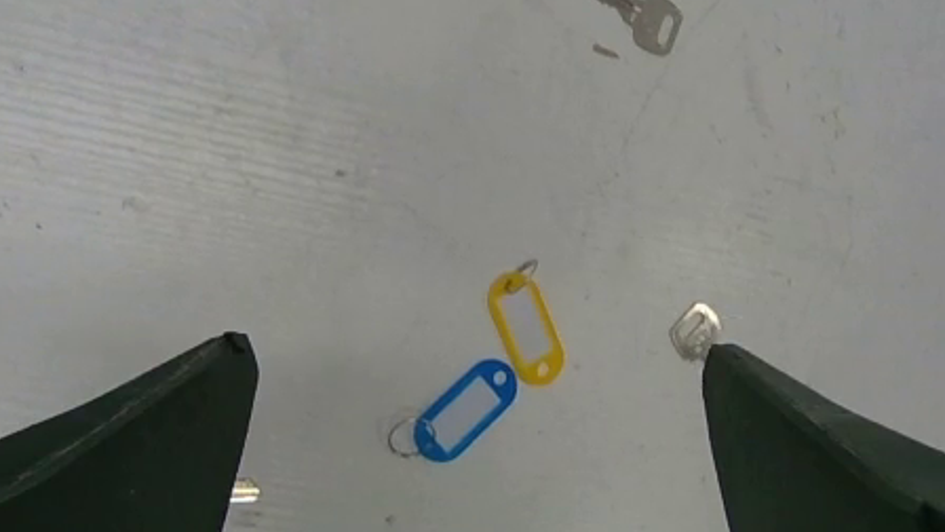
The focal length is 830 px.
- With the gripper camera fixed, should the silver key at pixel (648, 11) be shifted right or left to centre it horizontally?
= left
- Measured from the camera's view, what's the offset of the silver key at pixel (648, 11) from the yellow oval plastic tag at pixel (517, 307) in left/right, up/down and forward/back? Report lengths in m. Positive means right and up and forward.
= (0.056, 0.125, 0.019)
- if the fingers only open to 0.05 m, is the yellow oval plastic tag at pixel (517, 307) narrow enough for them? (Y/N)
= Y
